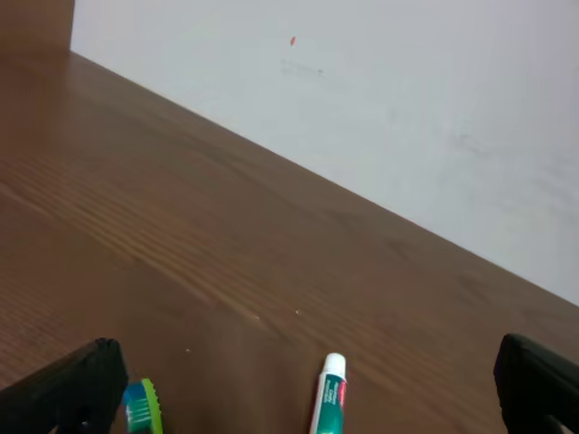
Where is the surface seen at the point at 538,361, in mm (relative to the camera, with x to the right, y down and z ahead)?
(51, 29, 77)

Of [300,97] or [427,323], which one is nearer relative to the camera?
[427,323]

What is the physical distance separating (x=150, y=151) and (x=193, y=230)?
15.6 centimetres

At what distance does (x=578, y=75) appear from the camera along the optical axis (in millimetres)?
478

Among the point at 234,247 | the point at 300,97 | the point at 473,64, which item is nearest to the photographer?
the point at 234,247

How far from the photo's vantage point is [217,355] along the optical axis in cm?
29.1

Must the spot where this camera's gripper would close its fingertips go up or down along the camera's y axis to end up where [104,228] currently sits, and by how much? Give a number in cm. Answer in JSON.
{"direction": "up", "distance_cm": 2.4}

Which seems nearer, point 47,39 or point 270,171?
point 270,171

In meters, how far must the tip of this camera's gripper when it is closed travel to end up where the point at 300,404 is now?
0.21

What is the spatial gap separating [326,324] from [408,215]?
0.32 metres

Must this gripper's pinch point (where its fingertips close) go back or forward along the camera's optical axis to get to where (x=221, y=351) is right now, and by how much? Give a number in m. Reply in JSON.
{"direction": "forward", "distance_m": 0.200}

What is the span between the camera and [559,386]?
7.0cm

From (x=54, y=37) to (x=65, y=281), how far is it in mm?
515

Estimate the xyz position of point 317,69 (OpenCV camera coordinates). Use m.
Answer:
(0.041, -0.214, 0.567)

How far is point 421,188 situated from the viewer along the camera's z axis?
59.5 cm

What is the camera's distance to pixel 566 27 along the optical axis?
18.20 inches

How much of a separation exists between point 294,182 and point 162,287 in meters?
0.30

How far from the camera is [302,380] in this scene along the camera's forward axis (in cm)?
30.0

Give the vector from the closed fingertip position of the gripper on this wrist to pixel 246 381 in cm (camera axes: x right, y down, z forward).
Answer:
(-3.3, 8.5, 18.7)

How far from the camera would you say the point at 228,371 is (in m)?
0.28

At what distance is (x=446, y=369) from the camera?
37.1cm

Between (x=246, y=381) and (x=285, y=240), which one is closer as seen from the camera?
(x=246, y=381)

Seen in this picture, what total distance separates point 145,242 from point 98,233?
0.04 metres

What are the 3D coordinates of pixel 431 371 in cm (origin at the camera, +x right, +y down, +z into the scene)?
(13.2, 14.5, 36.0)

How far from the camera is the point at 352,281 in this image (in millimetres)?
431

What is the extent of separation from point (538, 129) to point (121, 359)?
585mm

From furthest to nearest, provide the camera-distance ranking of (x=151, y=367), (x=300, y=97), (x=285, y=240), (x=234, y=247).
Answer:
(x=300, y=97), (x=285, y=240), (x=234, y=247), (x=151, y=367)
